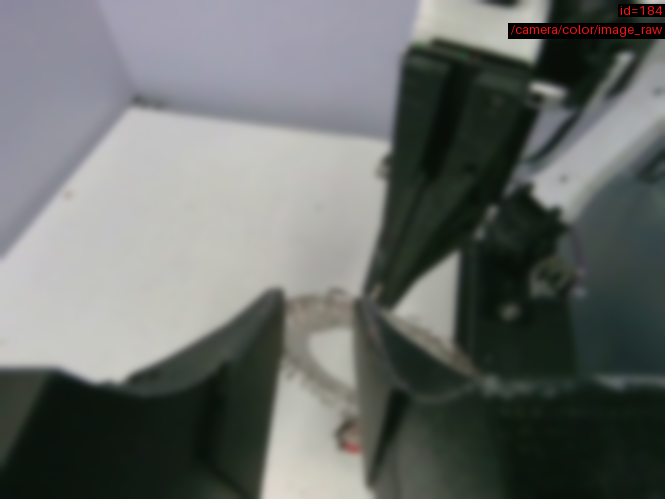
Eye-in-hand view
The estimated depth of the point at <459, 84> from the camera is 192 millimetres.
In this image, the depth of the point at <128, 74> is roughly 858 millimetres.
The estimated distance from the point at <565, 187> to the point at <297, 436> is 432 millimetres.
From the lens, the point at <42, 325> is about 572 millimetres away.
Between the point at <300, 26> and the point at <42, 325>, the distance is 625 millimetres.
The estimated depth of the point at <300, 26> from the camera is 703 millimetres.
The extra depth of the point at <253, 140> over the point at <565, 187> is 327 millimetres.
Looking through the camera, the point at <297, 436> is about 490 millimetres away.
